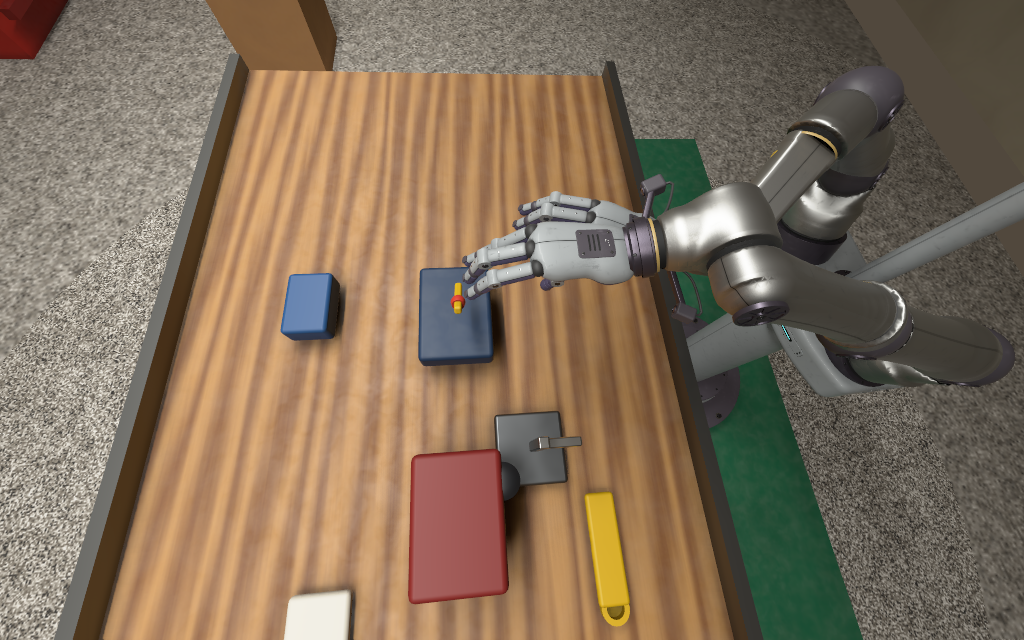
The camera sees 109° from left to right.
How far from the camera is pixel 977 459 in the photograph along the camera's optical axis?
5.213 feet

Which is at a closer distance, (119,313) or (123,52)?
(119,313)

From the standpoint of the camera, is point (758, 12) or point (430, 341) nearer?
point (430, 341)

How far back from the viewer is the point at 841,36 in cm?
265.5

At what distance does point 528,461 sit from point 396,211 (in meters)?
0.588

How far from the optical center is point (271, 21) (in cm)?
183.4

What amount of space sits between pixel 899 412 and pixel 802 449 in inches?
20.80

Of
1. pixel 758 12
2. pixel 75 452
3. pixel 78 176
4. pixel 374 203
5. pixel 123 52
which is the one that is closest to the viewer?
pixel 374 203

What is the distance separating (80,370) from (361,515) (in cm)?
171.9

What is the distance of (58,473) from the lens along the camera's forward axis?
1335 millimetres

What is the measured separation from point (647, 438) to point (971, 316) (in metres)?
2.392

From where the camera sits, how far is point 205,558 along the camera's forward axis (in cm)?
56.2

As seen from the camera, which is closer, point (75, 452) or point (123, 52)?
point (75, 452)

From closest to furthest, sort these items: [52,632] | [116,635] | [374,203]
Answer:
[116,635]
[374,203]
[52,632]

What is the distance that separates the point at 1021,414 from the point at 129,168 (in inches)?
172.74

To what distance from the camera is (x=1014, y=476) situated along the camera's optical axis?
1.573 metres

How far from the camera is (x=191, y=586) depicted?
0.548m

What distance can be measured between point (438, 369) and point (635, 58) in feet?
8.729

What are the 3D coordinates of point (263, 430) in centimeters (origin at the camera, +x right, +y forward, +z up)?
(-42.7, 63.3, -19.0)

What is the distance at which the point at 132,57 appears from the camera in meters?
2.104

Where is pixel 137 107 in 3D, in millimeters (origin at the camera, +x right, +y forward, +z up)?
(-2006, 1974, 1138)

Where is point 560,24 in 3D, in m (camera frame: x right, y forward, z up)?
(0.327, 2.483, 1.991)

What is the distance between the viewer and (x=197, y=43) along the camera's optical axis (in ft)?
7.154
